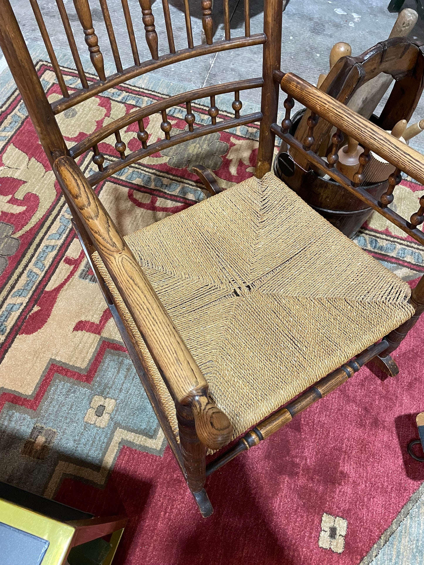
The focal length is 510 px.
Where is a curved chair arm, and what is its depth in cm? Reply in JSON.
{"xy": [146, 307], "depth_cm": 69.9}
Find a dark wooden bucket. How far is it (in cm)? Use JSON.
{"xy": [330, 195], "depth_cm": 130.2}
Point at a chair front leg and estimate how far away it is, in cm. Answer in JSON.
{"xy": [193, 457], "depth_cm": 78.6}
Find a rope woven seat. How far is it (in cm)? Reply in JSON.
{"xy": [262, 297], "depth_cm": 100.3}
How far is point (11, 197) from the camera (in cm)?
162.4
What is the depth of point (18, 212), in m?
1.593
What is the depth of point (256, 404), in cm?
87.6
